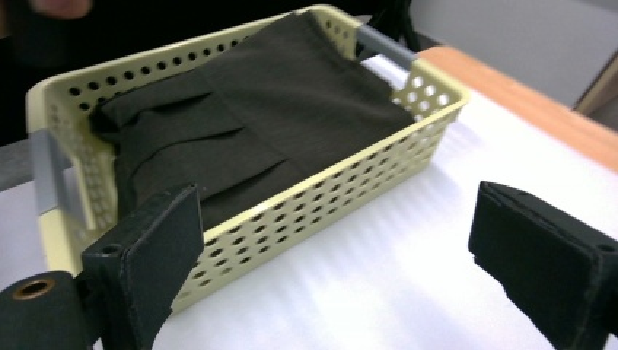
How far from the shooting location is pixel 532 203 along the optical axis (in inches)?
3.09

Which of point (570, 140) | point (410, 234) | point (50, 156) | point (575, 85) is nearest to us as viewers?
point (50, 156)

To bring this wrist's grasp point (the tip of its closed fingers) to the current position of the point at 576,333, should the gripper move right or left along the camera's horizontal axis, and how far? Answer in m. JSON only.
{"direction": "right", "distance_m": 0.046}

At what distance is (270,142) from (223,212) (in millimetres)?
69

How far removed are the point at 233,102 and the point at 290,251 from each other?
0.131 m

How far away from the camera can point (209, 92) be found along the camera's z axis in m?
0.270

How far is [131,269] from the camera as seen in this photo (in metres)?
0.062

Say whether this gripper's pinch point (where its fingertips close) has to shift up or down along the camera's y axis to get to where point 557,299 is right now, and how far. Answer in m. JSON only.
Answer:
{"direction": "down", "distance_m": 0.020}

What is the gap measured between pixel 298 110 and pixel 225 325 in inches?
6.75

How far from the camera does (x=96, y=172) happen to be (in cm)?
27.8

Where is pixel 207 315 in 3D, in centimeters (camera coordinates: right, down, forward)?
(-7.0, 9.8, 21.9)

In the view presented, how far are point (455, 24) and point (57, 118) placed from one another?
5.243 ft

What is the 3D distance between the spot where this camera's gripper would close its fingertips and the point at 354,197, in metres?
0.144

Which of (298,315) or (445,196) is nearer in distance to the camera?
(298,315)

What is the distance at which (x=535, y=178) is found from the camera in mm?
296

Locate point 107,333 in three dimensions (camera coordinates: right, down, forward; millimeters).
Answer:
(-41, 32, 63)

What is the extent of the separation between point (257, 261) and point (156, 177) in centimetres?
9.1

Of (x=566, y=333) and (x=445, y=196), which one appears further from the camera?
(x=445, y=196)

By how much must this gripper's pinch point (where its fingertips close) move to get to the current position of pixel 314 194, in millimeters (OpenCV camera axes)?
(-5, 7, 98)

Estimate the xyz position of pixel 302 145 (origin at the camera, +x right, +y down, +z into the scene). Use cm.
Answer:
(-0.5, -2.3, 24.5)

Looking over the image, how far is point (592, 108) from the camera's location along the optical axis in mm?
1245

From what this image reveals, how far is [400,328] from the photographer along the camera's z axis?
0.212m

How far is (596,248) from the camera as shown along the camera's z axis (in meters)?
0.060

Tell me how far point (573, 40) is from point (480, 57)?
1.136 feet

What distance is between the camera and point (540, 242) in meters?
0.072

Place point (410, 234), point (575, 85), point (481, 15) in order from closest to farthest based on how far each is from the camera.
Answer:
1. point (410, 234)
2. point (575, 85)
3. point (481, 15)

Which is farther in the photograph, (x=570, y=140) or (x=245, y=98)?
(x=570, y=140)
